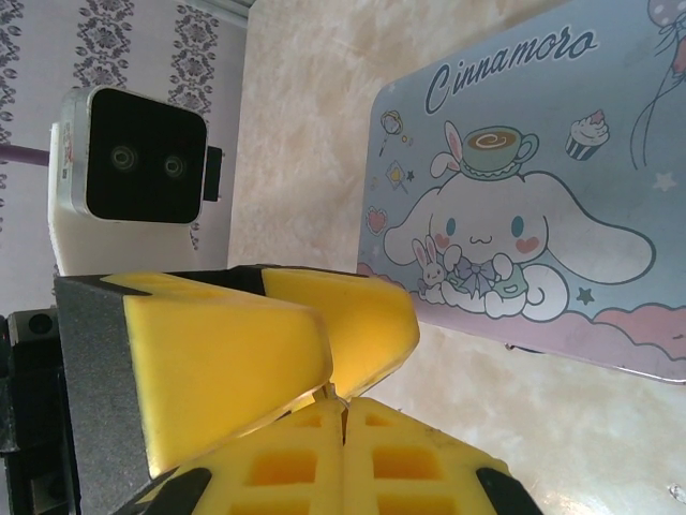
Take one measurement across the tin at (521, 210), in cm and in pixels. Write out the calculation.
True span ≈ 12.9 cm
Edges: (521, 24), (521, 349)
Span in the image = 349 - 24 = 325 px
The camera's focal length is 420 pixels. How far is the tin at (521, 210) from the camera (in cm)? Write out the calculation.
Depth = focal length * true span / span in the image = 420 * 12.9 / 325 = 16.7 cm
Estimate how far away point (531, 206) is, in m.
0.160
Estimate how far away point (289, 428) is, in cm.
7.7
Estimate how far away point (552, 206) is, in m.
0.153
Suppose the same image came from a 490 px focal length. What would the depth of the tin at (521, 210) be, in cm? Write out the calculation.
Depth = focal length * true span / span in the image = 490 * 12.9 / 325 = 19.4 cm
